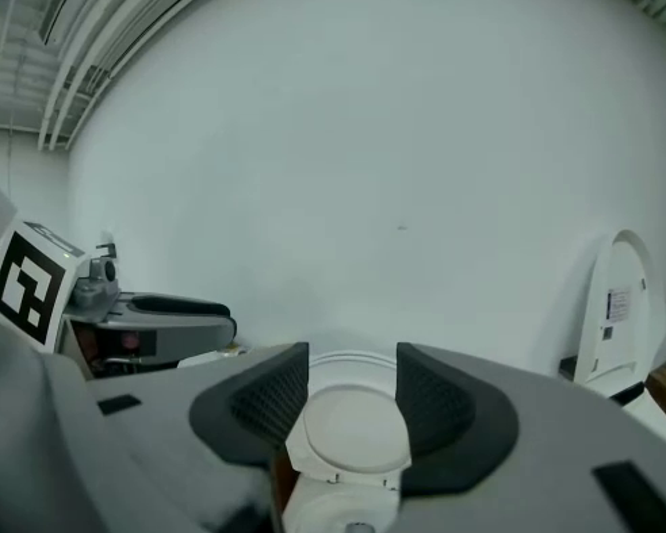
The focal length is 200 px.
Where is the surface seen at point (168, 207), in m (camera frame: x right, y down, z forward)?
(-0.729, -0.238, 0.752)

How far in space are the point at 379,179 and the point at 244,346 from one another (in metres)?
0.72

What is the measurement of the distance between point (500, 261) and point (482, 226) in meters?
0.11

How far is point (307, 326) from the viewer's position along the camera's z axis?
0.65 meters

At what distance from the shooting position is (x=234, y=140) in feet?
1.97

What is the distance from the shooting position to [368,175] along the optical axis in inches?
19.96

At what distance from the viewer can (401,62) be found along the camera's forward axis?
0.41 m

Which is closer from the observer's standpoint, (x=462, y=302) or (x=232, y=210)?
(x=462, y=302)

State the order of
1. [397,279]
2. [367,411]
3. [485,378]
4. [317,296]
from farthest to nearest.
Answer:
[317,296] → [397,279] → [367,411] → [485,378]

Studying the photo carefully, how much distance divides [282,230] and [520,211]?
69.1cm

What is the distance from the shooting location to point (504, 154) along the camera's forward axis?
39.2cm

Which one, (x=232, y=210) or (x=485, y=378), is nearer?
(x=485, y=378)

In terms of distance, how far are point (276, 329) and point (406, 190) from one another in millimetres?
599

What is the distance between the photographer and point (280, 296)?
0.66 metres

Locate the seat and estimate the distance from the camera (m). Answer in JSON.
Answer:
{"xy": [348, 425], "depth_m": 0.401}

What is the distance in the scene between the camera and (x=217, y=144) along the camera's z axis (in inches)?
24.53

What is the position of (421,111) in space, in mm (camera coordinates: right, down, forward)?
(237, -417, 429)

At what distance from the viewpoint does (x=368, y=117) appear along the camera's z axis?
1.545 ft
